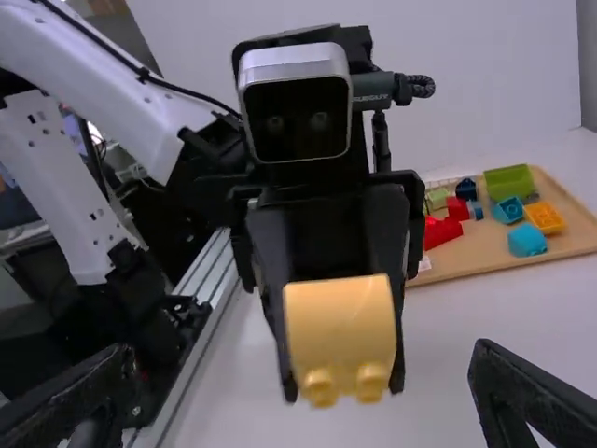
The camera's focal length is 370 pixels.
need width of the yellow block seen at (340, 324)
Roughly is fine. Roughly 3 centimeters.
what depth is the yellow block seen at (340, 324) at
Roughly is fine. Roughly 11 centimeters from the viewpoint.
